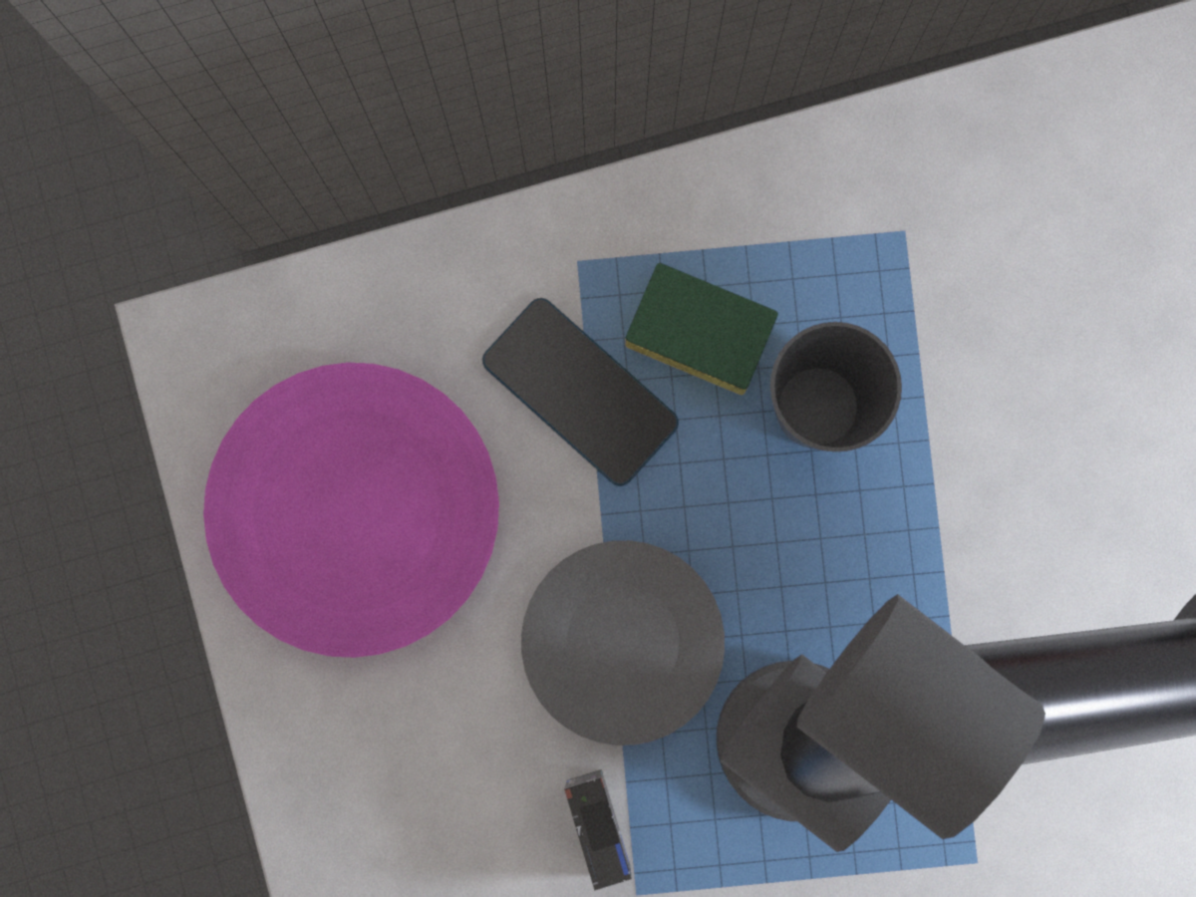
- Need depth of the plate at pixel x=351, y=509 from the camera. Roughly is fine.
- ~1.3 m
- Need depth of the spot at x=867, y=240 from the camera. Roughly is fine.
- ~1.3 m
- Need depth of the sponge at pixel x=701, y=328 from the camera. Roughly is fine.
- ~1.3 m
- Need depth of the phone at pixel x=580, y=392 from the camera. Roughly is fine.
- ~1.3 m
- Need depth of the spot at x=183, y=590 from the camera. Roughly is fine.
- ~2.1 m
